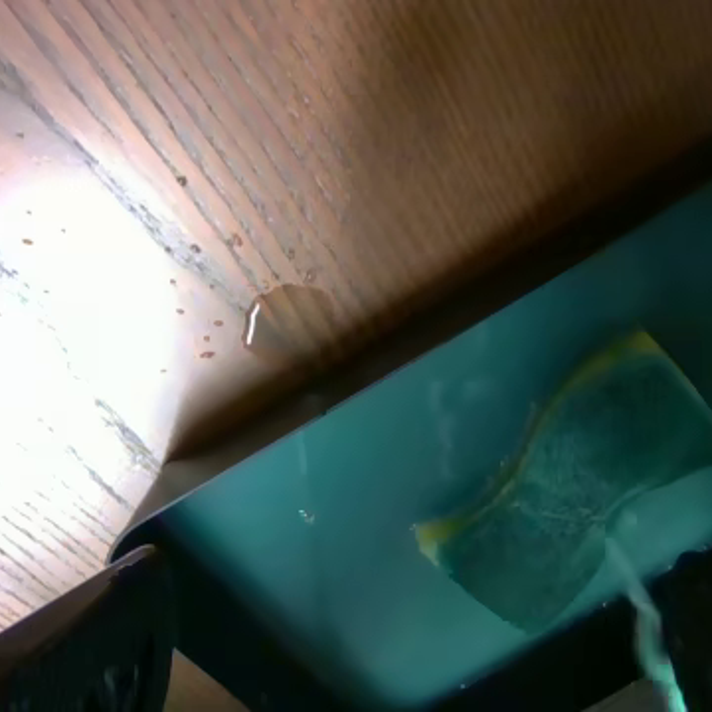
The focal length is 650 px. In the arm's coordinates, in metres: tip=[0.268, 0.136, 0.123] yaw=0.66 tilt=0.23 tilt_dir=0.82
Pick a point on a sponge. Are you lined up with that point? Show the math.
Sponge: at (586, 485)
Where the gripper would land: (328, 296)
Gap right in the picture: about 0.087 m
Gap up in the picture: about -0.066 m
Picture right, in the arm's axes = (cos(yaw), sin(yaw)) = (cos(0.66), sin(0.66)) = (0.790, 0.613)
Picture up, in the arm's axes = (-sin(yaw), cos(yaw)) = (-0.613, 0.790)
Move = gap right * picture right + gap up * picture up = 0.087 * (0.790, 0.613) + (-0.066) * (-0.613, 0.790) = (0.109, 0.001) m
New position = tip + move = (0.268, 0.136) + (0.109, 0.001) = (0.377, 0.137) m
Distance to move = sqrt(0.109^2 + 0.001^2) = 0.109 m
Lined up (within 0.02 m)? 0.109 >= 0.02, so no
